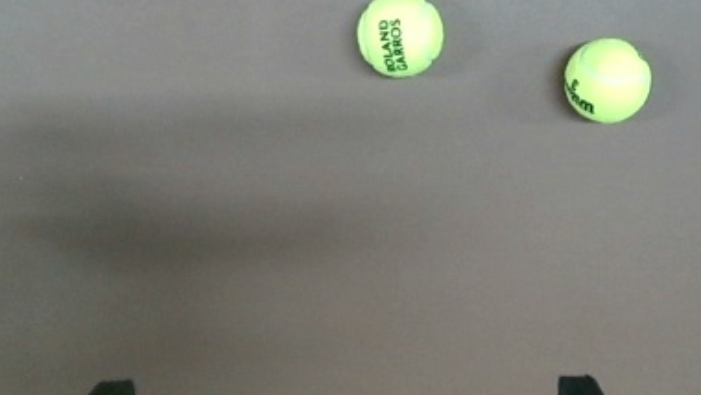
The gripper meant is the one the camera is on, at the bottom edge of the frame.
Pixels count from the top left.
Operator: Check whether the balls @ <403, 34> lies right of the TCP. Answer yes or no.
Robot: Yes
Operator: In the direction the gripper is pointing, how far off is the balls @ <403, 34>? Use centimeters.
Robot: About 39.7 cm
Operator: quick one: wrist camera frame, up or down for the fingers to point at the balls @ <403, 34>
Robot: Up
